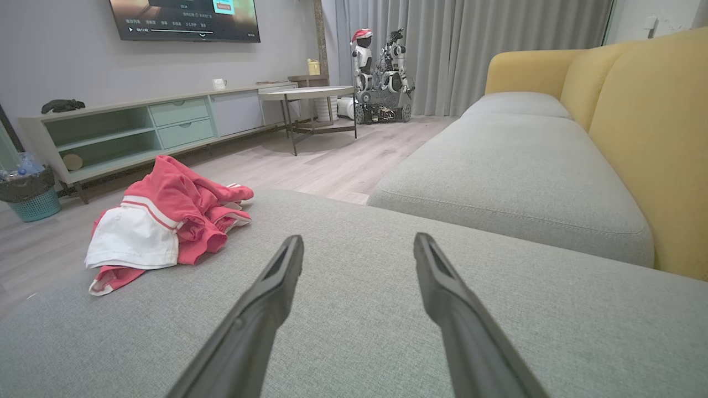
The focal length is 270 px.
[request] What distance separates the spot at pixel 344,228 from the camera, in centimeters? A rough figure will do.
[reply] The depth is 41 cm.
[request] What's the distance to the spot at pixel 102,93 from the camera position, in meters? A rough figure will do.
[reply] About 1.74 m.
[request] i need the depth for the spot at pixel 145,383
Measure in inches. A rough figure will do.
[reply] 9 in.
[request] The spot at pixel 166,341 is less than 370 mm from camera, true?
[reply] Yes
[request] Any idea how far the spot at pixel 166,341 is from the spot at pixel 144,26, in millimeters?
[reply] Approximately 2470 mm.
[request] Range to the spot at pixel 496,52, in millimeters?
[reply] I'd say 2967 mm.
